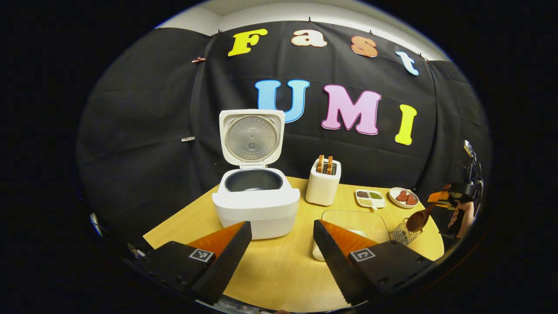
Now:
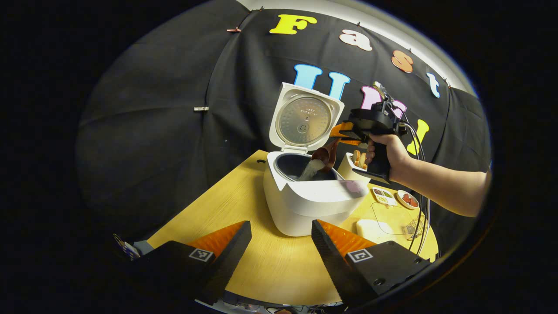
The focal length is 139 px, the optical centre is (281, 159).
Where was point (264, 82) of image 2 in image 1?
[233, 106]
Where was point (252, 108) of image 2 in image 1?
hidden
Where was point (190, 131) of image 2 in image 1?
[182, 158]
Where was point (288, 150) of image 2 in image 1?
[246, 166]
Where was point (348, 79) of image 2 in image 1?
[307, 83]
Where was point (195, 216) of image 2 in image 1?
[177, 222]
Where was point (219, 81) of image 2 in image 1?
[198, 112]
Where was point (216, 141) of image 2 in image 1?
[207, 164]
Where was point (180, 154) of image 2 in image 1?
[177, 178]
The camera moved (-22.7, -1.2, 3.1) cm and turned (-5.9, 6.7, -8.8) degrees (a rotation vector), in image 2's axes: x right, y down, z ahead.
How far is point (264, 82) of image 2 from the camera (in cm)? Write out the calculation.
Same point in image 1: (233, 106)
Lens distortion: too large to triangulate
Depth ≈ 66.5 cm
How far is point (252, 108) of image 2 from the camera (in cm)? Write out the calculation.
Same point in image 1: hidden, so can't triangulate
Depth ≈ 73.7 cm
